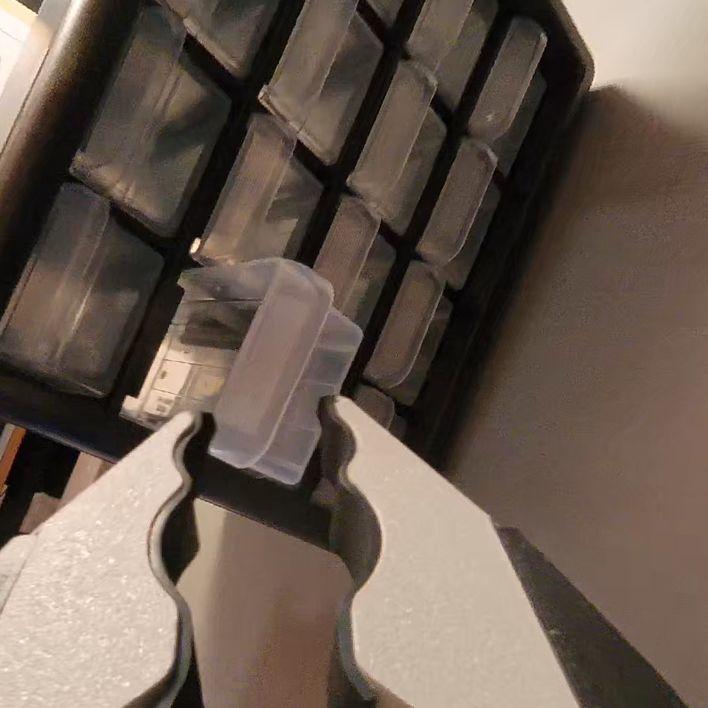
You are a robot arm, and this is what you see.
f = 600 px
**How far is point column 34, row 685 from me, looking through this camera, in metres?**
0.059 m

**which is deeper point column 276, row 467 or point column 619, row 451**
Point column 619, row 451

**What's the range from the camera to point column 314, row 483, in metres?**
0.242 m

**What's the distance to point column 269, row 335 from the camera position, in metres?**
0.149 m

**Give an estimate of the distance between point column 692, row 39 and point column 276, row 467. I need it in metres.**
0.289 m

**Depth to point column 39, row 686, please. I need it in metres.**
0.059 m

